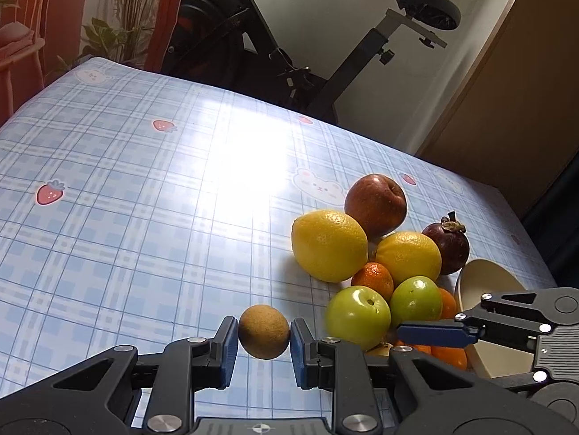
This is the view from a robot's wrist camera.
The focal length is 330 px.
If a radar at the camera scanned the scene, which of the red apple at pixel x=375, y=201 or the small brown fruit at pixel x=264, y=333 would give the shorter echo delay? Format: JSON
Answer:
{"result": "the small brown fruit"}
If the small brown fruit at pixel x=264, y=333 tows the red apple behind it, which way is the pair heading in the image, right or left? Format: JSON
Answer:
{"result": "left"}
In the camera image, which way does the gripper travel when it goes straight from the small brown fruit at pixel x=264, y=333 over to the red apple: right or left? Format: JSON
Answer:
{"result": "right"}
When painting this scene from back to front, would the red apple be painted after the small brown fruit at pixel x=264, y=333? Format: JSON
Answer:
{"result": "no"}
